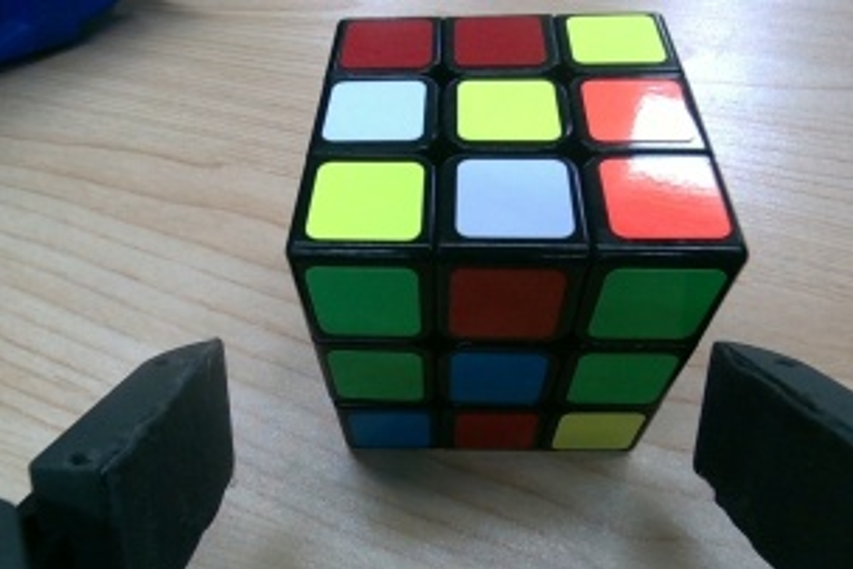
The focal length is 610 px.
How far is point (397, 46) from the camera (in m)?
0.091
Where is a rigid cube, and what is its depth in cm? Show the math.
Location: (509, 222)
Opposite edges: (290, 231), (739, 231)
Span in the image = 739 − 290 = 449 px
Real span ≈ 5.5 cm
Distance from the camera = focal length × real span / span in the image = 610 × 5.5 / 449 = 7.5 cm
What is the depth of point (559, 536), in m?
0.109
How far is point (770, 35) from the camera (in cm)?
19.9
